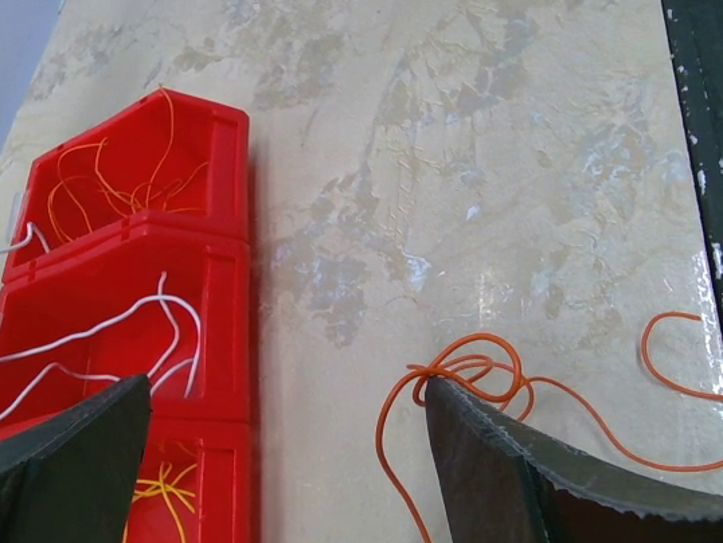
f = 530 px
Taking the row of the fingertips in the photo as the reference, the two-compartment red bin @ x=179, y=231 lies above it.
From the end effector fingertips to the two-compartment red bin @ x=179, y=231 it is 20.6 centimetres.
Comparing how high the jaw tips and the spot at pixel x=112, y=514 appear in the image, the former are higher.
